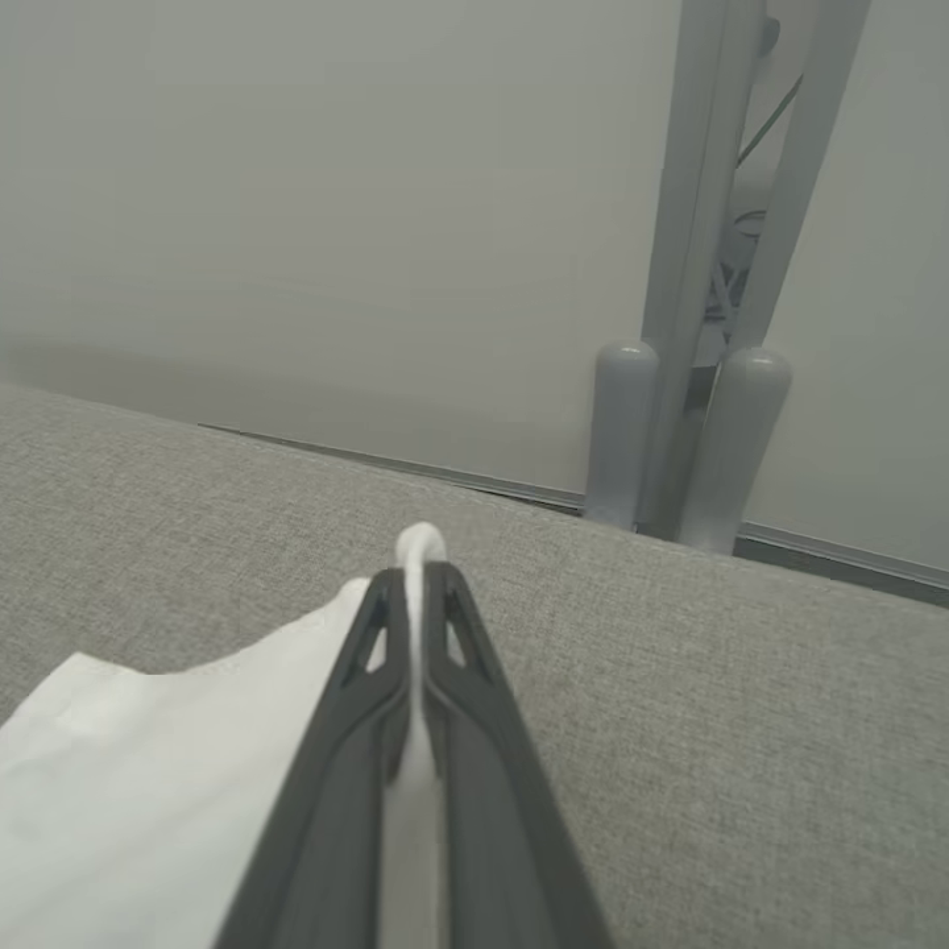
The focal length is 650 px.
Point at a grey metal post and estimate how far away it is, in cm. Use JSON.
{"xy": [751, 386], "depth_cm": 38.8}
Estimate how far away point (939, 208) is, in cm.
28.5
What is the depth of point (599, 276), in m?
0.379
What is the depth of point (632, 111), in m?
0.307
